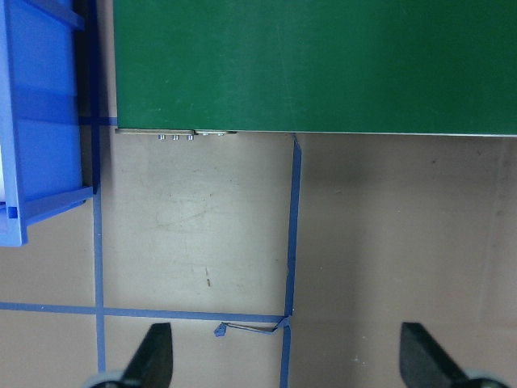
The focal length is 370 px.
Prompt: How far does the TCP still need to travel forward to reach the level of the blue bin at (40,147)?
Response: 20.9 cm.

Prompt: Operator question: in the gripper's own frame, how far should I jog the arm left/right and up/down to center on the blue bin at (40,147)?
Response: Left 22.6 cm, up 8.1 cm.

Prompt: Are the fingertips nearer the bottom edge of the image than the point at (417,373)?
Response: No.

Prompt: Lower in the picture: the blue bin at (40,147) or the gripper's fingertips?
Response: The gripper's fingertips.

